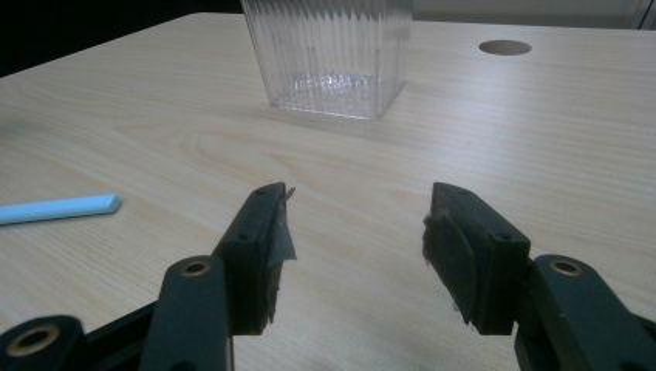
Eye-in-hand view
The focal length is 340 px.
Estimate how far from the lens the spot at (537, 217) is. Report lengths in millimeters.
Depth: 168 millimetres.
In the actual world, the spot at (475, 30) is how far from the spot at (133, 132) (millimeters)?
Approximately 371 millimetres.
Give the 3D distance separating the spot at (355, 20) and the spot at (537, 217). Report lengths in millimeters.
I get 153 millimetres.
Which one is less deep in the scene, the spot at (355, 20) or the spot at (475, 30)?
Pretty sure it's the spot at (355, 20).
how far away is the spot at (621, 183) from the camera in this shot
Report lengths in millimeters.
It's 179 millimetres away.
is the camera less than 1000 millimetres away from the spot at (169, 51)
yep
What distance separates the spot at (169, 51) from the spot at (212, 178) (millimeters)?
It's about 309 millimetres.
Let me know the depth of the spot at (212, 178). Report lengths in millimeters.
I'd estimate 220 millimetres.
